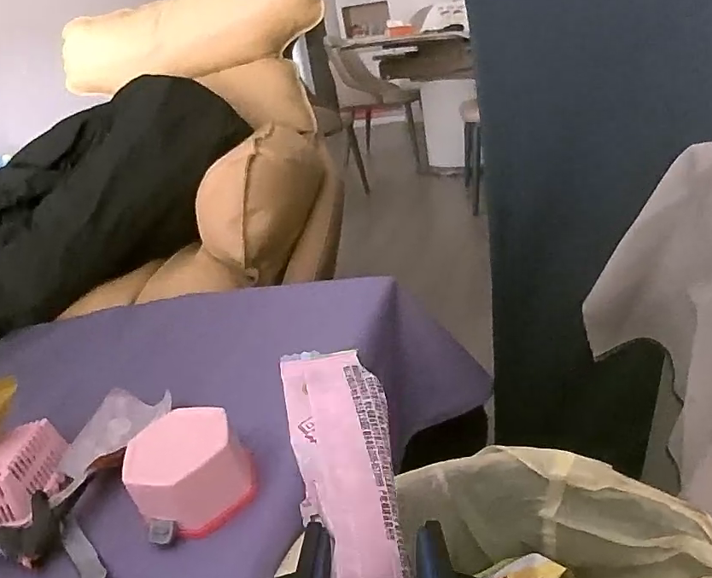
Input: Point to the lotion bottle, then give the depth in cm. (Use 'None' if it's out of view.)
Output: None
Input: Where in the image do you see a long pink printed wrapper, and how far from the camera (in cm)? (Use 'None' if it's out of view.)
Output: (362, 510), 10.9cm
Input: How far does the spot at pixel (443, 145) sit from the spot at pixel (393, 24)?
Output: 78.4cm
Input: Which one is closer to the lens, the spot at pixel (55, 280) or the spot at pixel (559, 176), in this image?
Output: the spot at pixel (559, 176)
